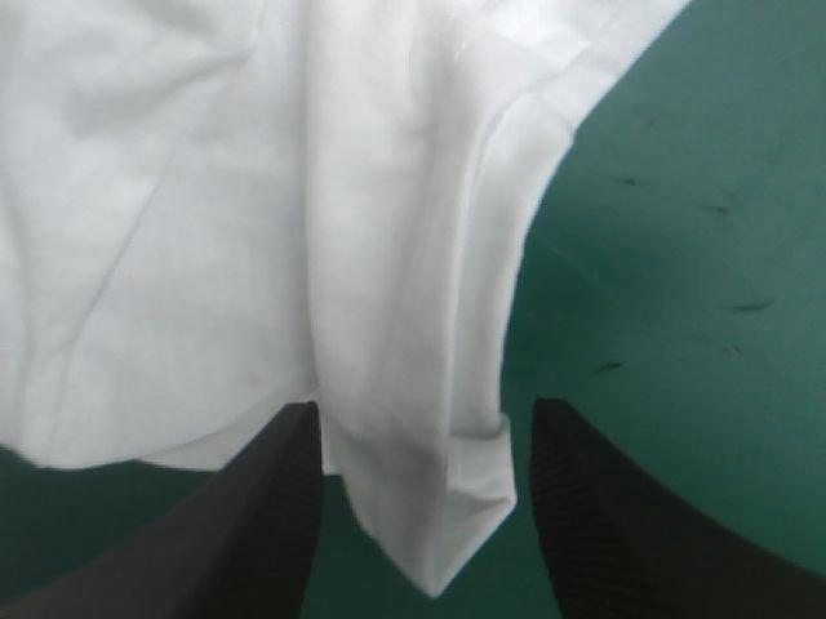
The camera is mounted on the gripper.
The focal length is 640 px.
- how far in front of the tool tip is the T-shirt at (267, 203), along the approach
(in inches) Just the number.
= 1.3
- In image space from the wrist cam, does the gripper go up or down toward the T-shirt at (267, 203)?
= up
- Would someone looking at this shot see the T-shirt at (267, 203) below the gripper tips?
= No.
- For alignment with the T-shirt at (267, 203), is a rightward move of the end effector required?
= No.
